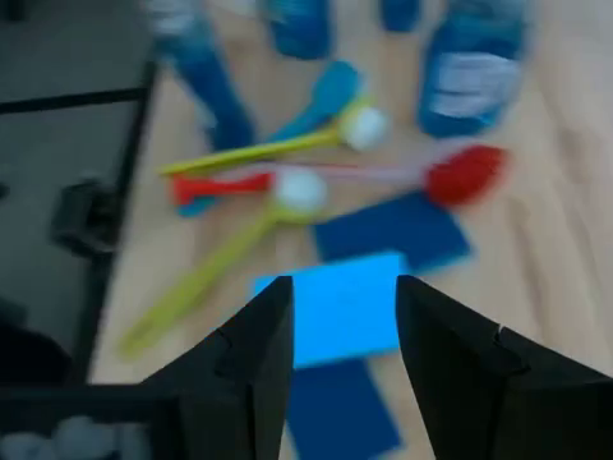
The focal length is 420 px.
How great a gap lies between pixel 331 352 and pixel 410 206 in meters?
0.13

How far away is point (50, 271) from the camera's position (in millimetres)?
1230

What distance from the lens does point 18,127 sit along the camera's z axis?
155.3 cm

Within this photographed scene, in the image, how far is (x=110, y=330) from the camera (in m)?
0.32

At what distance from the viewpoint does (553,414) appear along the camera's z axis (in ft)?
0.16

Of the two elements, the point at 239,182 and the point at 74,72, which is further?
the point at 74,72

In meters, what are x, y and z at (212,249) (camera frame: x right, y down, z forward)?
(-0.075, 0.016, 0.337)

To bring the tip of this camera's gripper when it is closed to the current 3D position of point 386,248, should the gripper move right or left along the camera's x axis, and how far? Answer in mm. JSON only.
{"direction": "right", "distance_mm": 46}

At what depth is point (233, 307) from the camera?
31.2 centimetres

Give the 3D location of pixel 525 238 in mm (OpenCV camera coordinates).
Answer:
(160, 6, 299)

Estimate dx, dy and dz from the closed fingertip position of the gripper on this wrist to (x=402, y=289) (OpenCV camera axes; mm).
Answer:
(10, -4, -8)

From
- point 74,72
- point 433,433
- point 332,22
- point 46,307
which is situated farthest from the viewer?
point 74,72

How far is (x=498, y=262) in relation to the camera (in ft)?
0.96

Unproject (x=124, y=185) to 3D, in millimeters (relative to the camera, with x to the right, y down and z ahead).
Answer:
(-165, -40, 380)

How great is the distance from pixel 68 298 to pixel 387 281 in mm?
1173

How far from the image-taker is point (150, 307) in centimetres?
32.2

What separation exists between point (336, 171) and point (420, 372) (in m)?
0.28

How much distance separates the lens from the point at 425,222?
1.016 feet

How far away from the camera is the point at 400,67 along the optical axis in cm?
39.8

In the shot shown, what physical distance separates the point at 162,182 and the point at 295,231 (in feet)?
0.45

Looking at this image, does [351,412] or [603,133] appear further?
[603,133]

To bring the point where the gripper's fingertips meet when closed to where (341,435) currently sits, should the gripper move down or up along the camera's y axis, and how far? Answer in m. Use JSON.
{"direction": "down", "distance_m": 0.107}

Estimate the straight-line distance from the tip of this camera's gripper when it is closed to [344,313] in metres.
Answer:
0.16

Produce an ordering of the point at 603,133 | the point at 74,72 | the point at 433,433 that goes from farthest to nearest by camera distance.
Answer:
1. the point at 74,72
2. the point at 603,133
3. the point at 433,433

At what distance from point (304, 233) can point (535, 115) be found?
221 mm

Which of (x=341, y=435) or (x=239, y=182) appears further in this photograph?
(x=239, y=182)

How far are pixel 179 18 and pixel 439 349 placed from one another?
264mm
